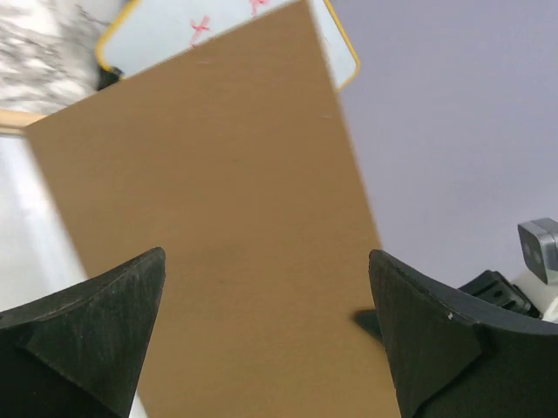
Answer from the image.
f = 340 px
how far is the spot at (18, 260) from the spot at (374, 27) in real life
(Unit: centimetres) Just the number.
75.0
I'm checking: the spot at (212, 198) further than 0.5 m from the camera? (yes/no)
no
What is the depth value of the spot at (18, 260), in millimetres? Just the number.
351
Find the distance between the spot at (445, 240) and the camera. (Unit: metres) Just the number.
0.722
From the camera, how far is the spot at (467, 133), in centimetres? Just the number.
67.1
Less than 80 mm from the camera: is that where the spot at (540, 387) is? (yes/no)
yes
